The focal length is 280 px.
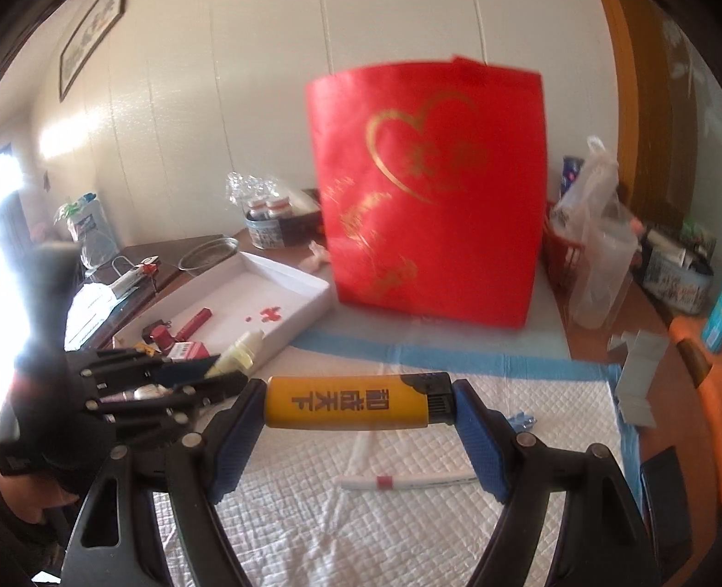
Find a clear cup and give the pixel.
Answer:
(600,279)

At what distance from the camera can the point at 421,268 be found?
0.294 metres

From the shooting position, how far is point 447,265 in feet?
0.923

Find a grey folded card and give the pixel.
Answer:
(637, 375)

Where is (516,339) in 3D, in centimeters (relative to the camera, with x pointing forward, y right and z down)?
(31.2, 19.3, 5.6)

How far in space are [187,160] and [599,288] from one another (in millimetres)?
1206

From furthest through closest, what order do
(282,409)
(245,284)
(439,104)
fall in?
1. (245,284)
2. (439,104)
3. (282,409)

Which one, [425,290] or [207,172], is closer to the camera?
[425,290]

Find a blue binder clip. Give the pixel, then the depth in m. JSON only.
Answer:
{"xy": [521, 419], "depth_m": 0.217}

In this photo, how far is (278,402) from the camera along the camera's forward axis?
9.7 cm

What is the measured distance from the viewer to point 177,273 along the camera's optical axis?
760 millimetres

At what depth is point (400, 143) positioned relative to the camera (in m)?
0.222

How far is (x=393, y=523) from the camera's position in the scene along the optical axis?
16.6 centimetres

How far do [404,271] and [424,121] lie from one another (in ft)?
0.522

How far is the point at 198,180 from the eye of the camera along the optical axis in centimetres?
87.2

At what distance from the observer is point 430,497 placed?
7.17 inches

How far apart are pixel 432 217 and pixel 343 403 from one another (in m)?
0.206

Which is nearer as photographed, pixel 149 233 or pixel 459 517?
pixel 459 517

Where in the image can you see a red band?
[384, 481]

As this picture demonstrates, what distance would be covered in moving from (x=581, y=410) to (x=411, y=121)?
0.326m

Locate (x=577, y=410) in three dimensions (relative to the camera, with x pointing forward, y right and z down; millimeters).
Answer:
(214, 228, 120)

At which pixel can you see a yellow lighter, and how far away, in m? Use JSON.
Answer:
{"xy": [347, 400], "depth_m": 0.097}
